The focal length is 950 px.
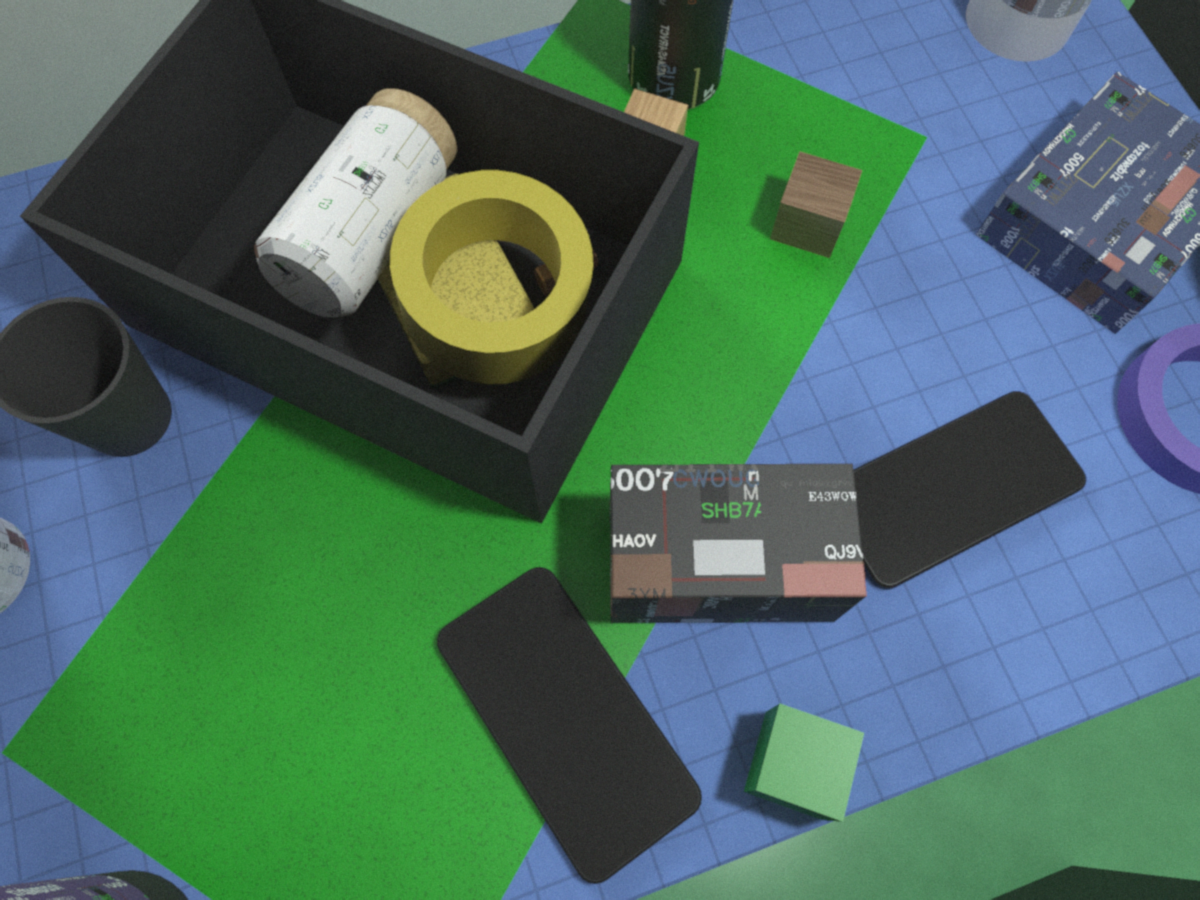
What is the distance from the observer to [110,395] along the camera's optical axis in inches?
19.90

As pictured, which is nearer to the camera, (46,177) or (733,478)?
(733,478)

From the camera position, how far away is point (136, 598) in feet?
1.795

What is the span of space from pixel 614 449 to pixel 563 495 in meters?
0.043

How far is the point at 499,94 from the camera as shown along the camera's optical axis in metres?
0.548

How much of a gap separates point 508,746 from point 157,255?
374 mm

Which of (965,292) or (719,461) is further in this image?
(965,292)

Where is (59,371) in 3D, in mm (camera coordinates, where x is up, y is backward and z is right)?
(46, -556, -316)

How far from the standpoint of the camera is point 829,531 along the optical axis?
1.596 feet

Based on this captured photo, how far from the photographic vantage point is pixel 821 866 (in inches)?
49.53

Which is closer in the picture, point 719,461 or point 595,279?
point 719,461

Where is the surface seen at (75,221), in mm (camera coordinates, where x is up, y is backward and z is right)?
(126, -526, -290)

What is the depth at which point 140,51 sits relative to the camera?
0.860m

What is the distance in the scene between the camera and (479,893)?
49.3 centimetres

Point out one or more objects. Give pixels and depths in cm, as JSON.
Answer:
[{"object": "box", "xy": [1106, 204], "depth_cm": 58.6}, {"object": "cup", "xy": [75, 370], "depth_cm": 56.5}]

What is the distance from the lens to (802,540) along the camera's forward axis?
0.485 m

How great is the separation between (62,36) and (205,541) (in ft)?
1.770

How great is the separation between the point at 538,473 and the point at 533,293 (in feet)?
0.545
